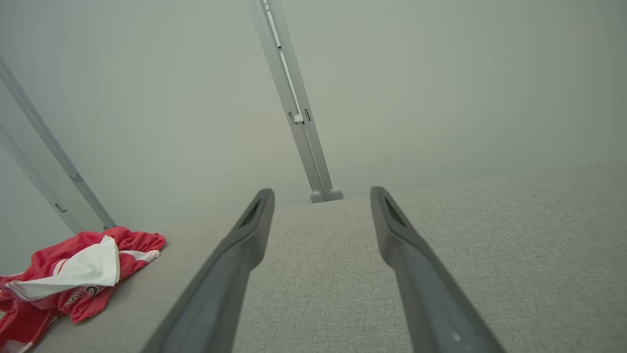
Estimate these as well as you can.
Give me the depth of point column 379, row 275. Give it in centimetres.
The camera is 26.7 centimetres from point column 379, row 275.

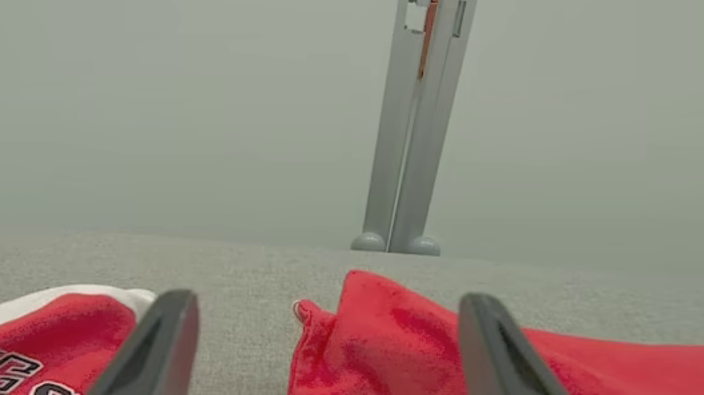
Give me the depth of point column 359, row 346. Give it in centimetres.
The camera is 22.1 centimetres from point column 359, row 346.

